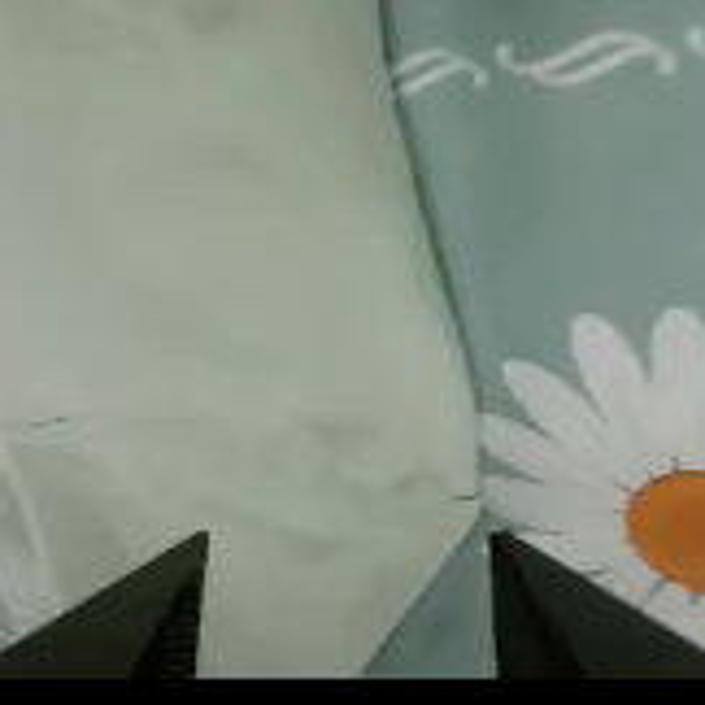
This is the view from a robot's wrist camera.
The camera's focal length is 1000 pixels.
(1) Give the depth of the spot at (119, 180) relative to the camera.
Solution: Maybe 25.6 centimetres.
(2) the spot at (489, 2) or the spot at (668, 463) nearer to camera
Solution: Looks like the spot at (489, 2).
(3) Say which is nearer to the lens: the spot at (594, 36) or the spot at (15, 546).
Solution: The spot at (594, 36) is nearer the lens.
(4) Is the spot at (324, 280) nearer the camera than the spot at (594, 6) is? (Y/N)
Solution: N
